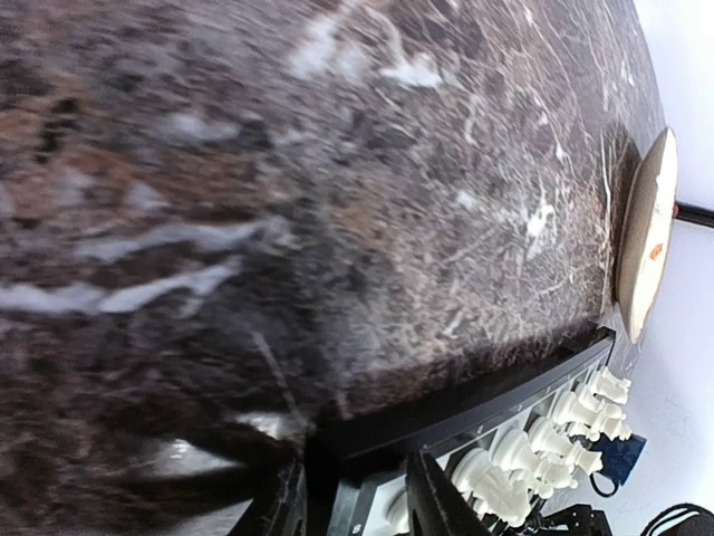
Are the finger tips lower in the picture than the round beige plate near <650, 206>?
yes

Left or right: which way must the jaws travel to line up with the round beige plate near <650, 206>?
right

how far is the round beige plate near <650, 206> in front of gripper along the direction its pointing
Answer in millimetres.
roughly 145 millimetres

